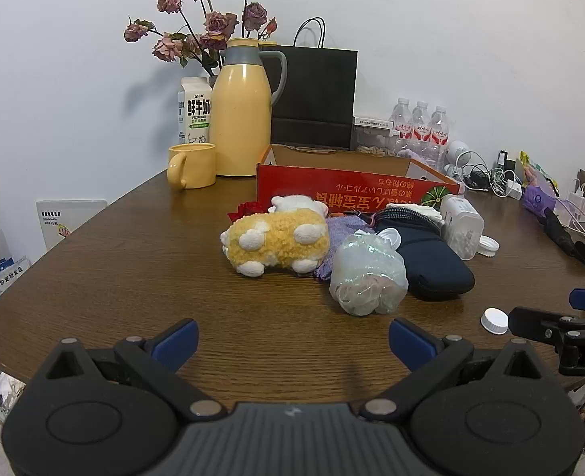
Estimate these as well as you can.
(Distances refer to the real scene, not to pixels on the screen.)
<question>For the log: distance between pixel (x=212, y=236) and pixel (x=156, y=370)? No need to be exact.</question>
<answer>Straight line: 0.30 m.</answer>
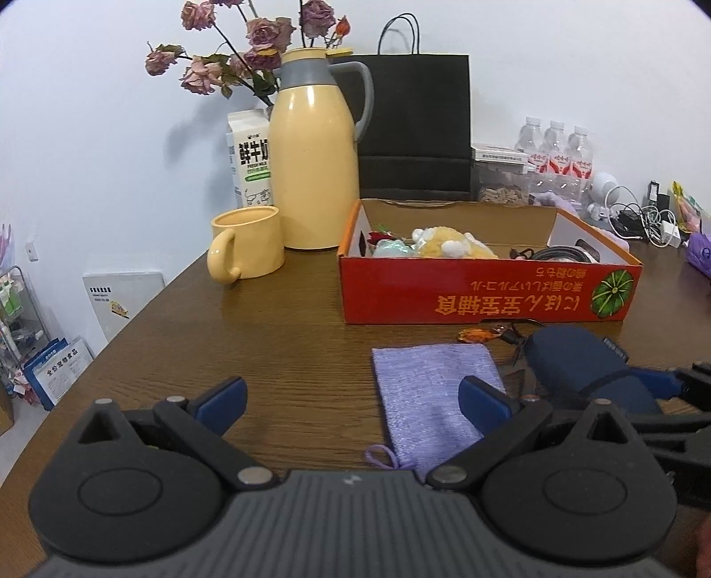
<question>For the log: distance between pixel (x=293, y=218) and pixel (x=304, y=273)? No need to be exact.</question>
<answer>Straight line: 0.10 m.</answer>
